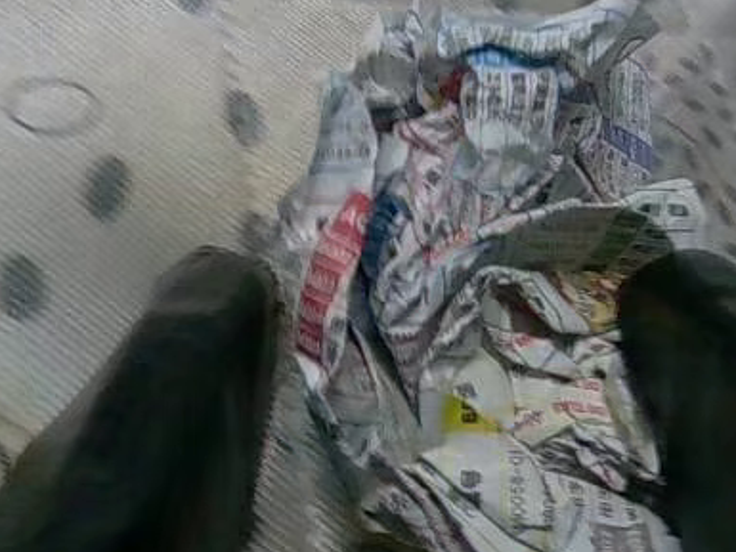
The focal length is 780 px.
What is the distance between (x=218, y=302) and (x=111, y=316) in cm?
1.3

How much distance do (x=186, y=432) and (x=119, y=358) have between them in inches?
0.56

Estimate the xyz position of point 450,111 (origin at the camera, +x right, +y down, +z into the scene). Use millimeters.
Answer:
(11, -23, 106)

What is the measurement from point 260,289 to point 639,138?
5.9 centimetres

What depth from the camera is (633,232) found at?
0.101m

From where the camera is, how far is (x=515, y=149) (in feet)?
0.338

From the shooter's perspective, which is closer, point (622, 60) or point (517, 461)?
point (517, 461)

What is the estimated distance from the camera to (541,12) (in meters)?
0.137

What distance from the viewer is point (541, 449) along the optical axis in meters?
0.092

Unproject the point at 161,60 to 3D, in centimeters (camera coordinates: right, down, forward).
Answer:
(-2.8, -3.0, 10.6)

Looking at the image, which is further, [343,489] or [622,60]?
[622,60]

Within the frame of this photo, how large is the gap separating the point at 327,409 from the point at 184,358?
19mm

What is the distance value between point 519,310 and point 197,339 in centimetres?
4.2

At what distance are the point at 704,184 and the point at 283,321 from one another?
0.082m

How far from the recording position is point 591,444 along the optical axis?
0.093 meters

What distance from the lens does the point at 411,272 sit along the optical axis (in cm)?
9.6

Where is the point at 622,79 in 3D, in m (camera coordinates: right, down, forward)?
(0.037, -0.029, 0.112)

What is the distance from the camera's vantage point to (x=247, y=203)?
3.95 inches

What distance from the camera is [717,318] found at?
8.3cm

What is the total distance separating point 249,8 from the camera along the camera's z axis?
0.114 metres
